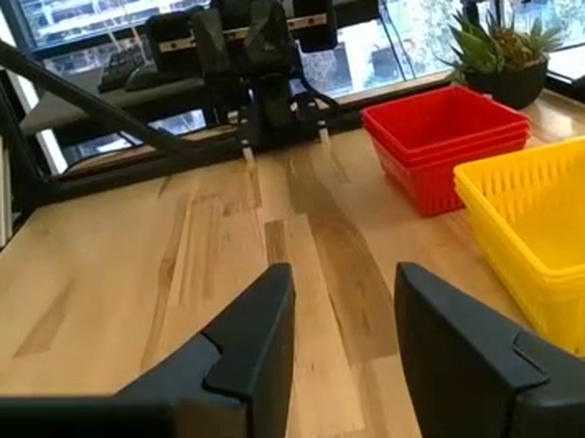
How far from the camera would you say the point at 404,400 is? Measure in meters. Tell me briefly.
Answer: Maybe 0.304 m.
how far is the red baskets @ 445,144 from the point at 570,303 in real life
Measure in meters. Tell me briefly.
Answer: 0.209 m or so.
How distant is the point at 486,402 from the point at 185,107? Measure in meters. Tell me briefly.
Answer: About 1.010 m, straight-line.
